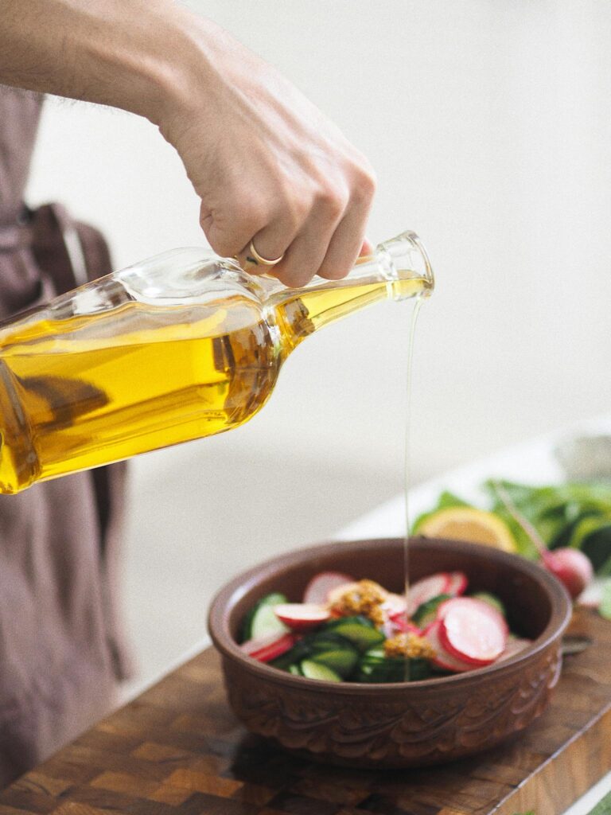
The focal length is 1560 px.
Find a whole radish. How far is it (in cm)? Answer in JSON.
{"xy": [555, 558], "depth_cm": 94.2}
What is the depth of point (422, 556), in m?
0.857
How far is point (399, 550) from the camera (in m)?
0.858
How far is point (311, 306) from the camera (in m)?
0.735
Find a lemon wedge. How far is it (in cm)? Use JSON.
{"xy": [469, 528], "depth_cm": 98.9}
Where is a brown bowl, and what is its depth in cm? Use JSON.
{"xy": [397, 704], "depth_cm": 72.6}
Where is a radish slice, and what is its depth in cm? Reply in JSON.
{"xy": [472, 605], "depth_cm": 79.3}
